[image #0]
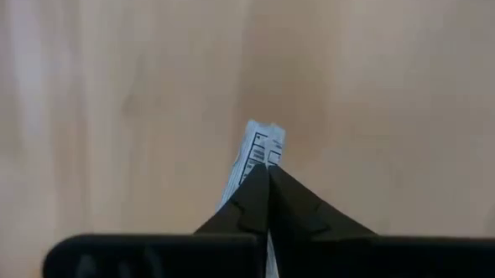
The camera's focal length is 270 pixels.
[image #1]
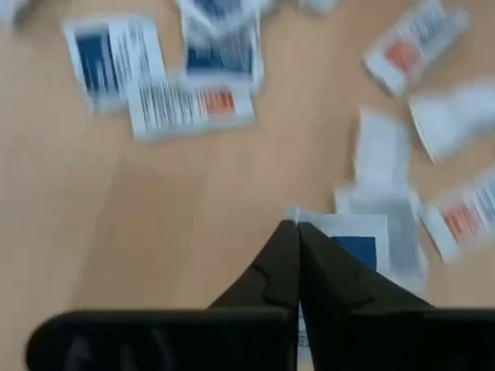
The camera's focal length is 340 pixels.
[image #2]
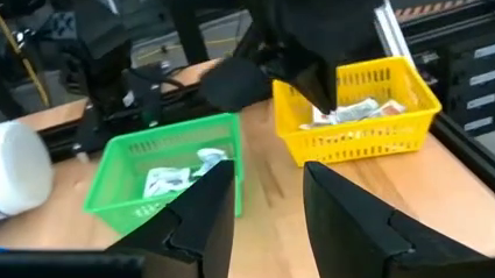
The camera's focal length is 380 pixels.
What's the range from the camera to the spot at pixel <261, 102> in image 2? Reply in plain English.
Roughly 530 millimetres from the viewpoint.
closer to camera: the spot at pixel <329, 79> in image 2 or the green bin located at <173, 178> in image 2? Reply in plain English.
The nearer one is the spot at pixel <329, 79> in image 2.
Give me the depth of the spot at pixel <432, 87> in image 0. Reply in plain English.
Depth: 137 millimetres.
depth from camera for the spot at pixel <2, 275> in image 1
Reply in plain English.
About 160 millimetres.
